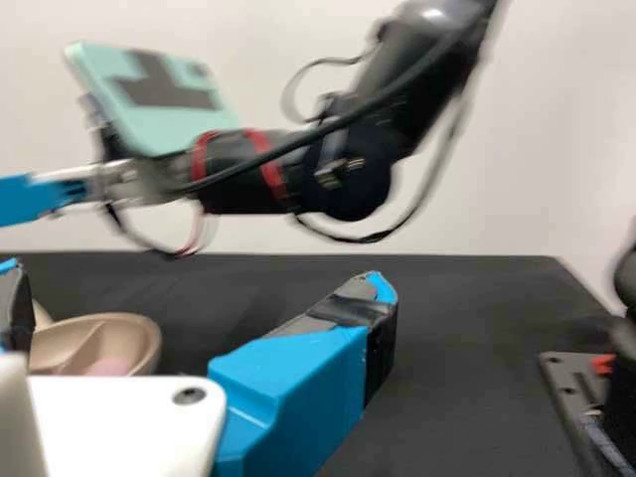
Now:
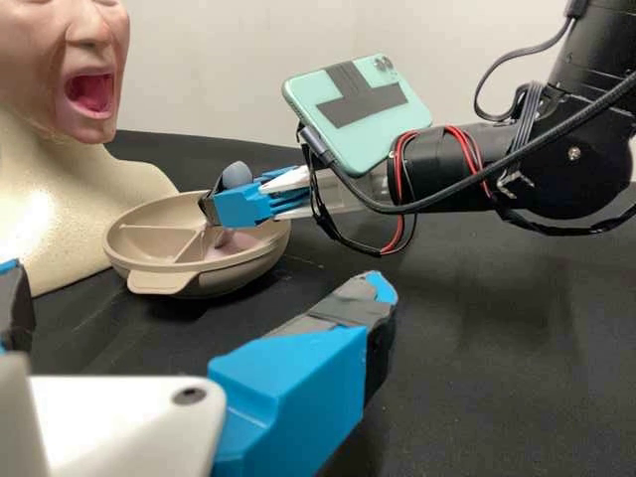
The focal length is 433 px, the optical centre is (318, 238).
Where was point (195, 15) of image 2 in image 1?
[74, 140]
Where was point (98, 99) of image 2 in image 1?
out of view
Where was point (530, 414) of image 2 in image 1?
out of view
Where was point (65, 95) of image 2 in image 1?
out of view
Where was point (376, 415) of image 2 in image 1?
out of view
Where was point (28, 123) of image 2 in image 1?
out of view
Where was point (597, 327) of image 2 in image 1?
[437, 408]
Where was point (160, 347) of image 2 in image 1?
out of view
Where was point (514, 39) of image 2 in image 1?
hidden
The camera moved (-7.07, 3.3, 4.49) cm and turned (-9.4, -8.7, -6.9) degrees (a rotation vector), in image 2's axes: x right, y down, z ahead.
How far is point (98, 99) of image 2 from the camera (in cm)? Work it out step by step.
Match in image 1: out of view, so can't triangulate
Estimated depth ≈ 39.4 cm
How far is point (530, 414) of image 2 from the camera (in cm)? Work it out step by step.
Match in image 1: out of view, so can't triangulate
Estimated depth ≈ 28.7 cm
